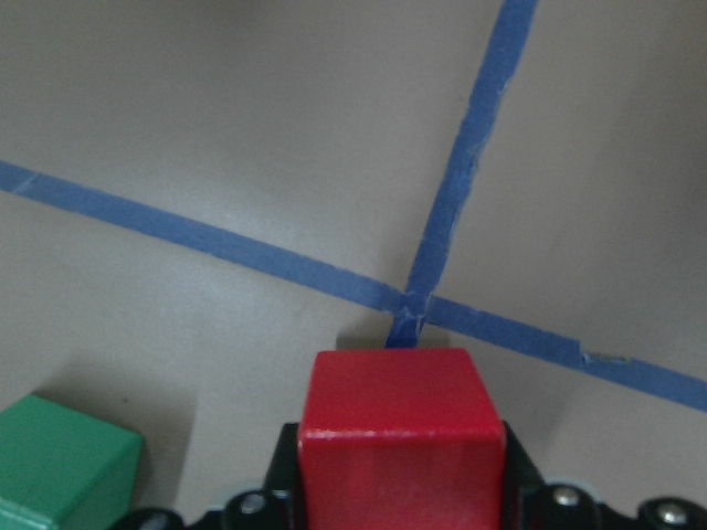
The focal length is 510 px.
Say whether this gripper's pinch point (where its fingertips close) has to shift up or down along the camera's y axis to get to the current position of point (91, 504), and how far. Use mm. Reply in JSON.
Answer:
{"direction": "down", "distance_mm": 20}

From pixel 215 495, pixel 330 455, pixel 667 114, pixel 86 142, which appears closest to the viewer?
pixel 330 455

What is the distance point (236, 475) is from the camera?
19.3 centimetres

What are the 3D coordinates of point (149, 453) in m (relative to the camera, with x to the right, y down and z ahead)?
(-0.079, 0.072, 0.196)

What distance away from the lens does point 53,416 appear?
0.188 metres

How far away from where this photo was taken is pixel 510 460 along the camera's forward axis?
5.08 inches

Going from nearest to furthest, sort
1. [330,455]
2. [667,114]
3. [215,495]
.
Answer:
[330,455] < [667,114] < [215,495]

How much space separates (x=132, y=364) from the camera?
18.8 centimetres

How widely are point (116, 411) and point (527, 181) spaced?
16.7cm

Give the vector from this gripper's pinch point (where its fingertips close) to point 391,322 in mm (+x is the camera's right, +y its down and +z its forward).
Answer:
(0, -38, 11)

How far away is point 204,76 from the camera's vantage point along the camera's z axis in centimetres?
15.9

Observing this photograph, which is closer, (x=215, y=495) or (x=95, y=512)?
(x=95, y=512)

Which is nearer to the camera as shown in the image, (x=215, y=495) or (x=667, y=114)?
(x=667, y=114)

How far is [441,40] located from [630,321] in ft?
0.340

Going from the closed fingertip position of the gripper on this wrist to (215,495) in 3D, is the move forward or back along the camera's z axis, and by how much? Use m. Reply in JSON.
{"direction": "forward", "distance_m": 0.036}

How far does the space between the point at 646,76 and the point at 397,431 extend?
0.391 ft

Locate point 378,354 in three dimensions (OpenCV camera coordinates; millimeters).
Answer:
(7, 28, 161)

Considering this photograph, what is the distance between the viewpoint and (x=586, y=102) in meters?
0.147

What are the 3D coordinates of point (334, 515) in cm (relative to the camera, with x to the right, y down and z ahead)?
(-0.5, 6.2, 12.7)

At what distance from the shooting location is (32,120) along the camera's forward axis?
17.0cm

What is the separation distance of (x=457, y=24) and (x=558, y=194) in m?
0.058

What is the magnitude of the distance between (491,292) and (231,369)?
0.094m

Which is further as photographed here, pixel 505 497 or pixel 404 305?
pixel 404 305

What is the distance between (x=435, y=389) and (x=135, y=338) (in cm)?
11.1

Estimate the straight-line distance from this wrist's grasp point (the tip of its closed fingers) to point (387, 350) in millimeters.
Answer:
31

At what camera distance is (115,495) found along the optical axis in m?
0.183

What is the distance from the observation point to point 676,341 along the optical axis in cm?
16.1
